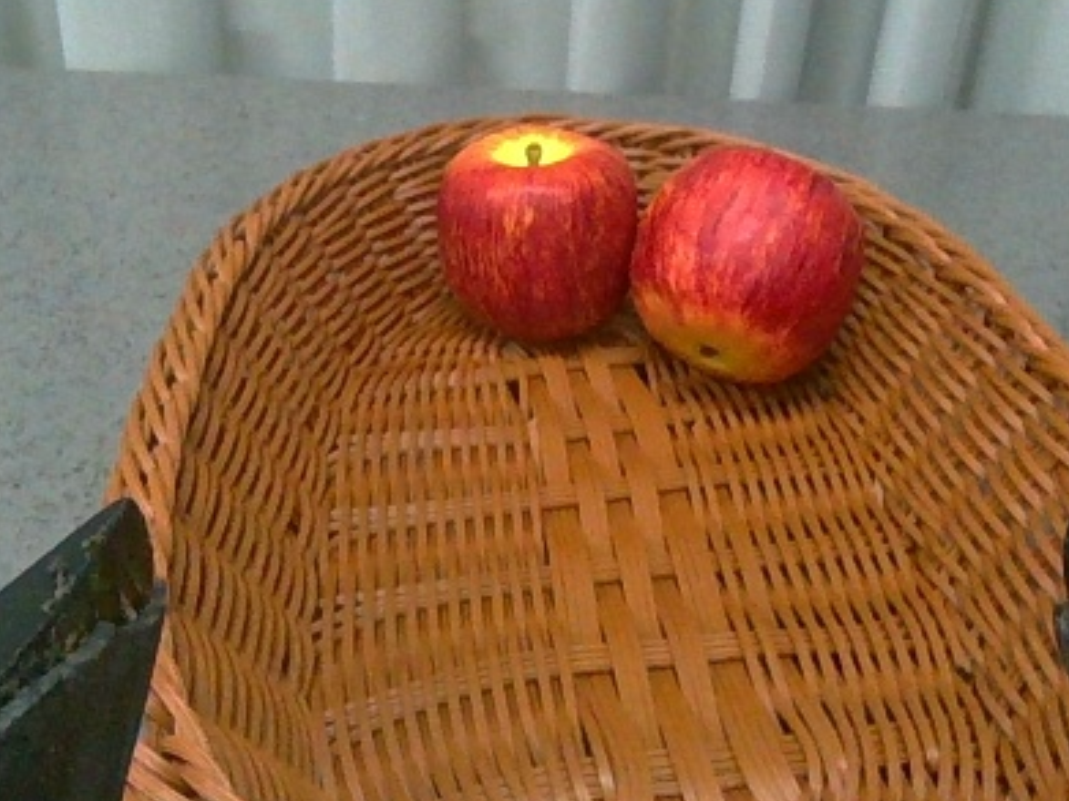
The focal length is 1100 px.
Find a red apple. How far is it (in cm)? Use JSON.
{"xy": [537, 200], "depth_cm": 33.8}
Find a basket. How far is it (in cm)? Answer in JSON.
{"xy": [580, 632], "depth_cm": 27.2}
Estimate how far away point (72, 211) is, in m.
0.491
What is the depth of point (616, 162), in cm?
35.7
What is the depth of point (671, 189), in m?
0.339
